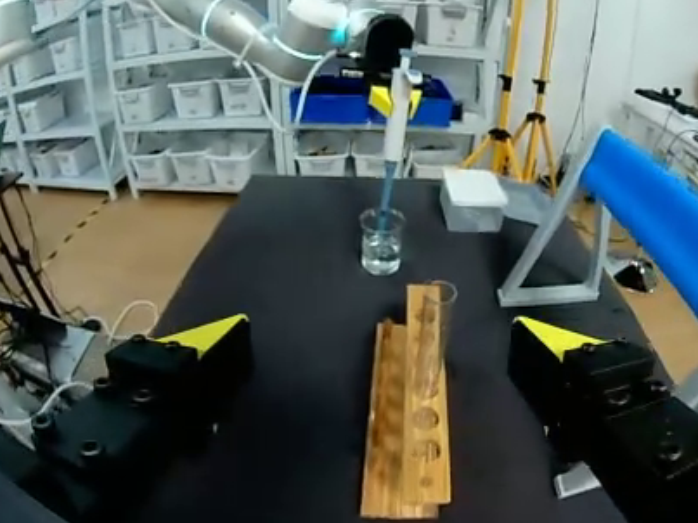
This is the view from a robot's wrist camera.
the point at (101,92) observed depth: 2192 mm.
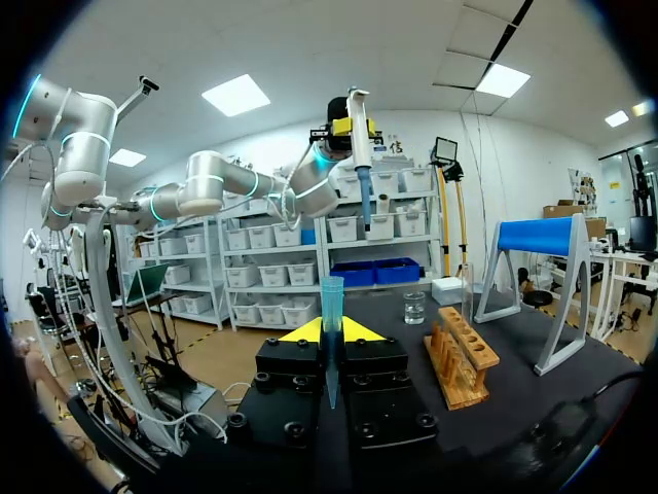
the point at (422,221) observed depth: 1939 mm.
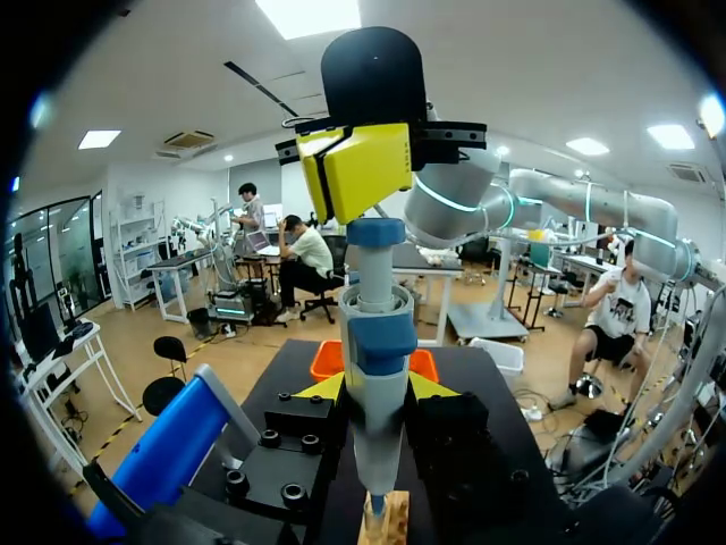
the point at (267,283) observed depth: 2959 mm.
